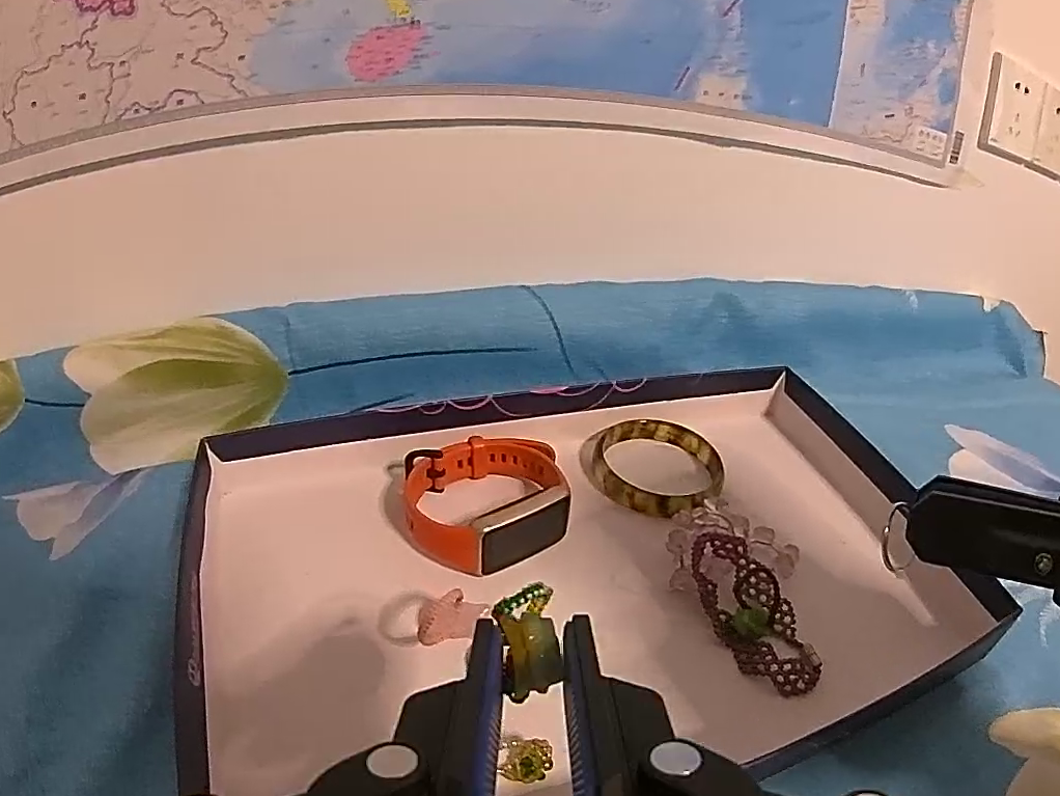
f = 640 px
the orange watch distance from viewpoint ... 24 cm
the orange watch width ... 6 cm
